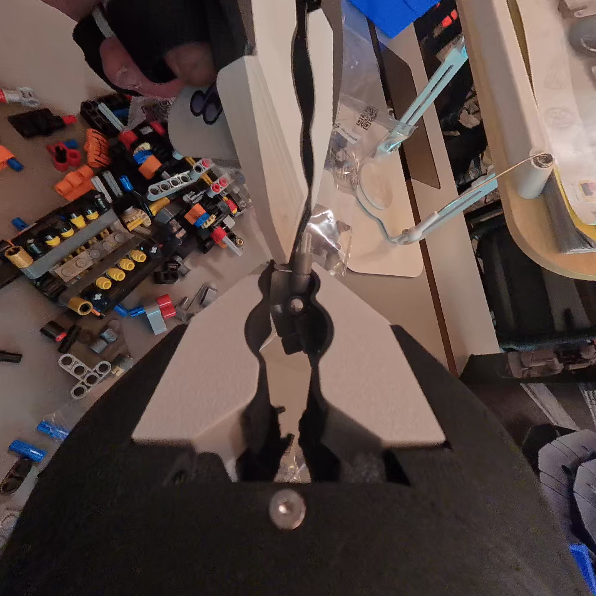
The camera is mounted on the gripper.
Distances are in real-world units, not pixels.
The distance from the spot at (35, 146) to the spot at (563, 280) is 1336 mm.
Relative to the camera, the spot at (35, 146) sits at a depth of 184 mm.
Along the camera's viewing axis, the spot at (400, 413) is 70 mm out.
